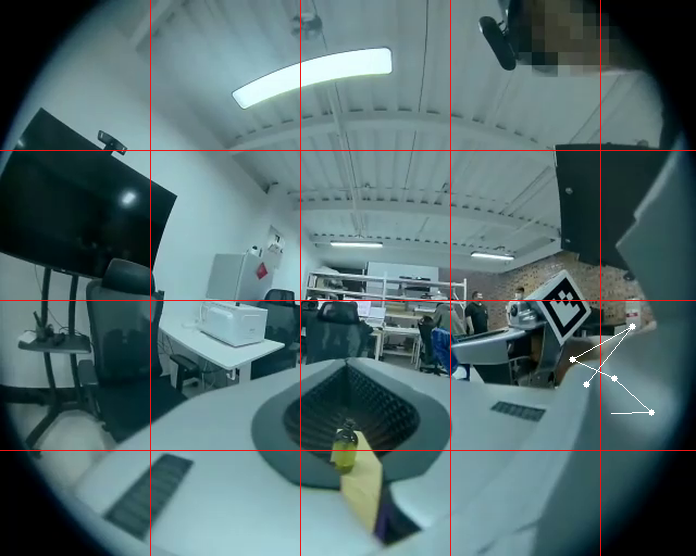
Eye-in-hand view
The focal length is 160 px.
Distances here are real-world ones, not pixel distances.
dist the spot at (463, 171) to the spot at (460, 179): 0.24 metres.
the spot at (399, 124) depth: 1.54 metres.
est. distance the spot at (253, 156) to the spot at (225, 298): 2.69 metres.
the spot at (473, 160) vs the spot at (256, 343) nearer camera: The spot at (256, 343).
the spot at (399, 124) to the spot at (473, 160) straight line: 1.52 metres.
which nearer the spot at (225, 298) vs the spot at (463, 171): The spot at (225, 298).
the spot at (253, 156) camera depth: 2.52 metres.
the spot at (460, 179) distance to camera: 2.52 metres.
